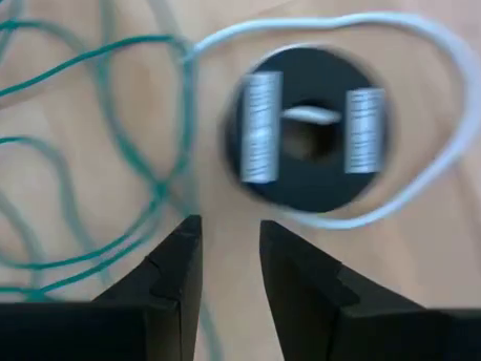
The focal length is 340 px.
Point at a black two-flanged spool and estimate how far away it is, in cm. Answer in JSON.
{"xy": [302, 79], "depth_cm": 13.7}
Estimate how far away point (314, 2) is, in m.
0.17
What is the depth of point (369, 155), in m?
0.14
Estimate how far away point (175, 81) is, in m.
0.17
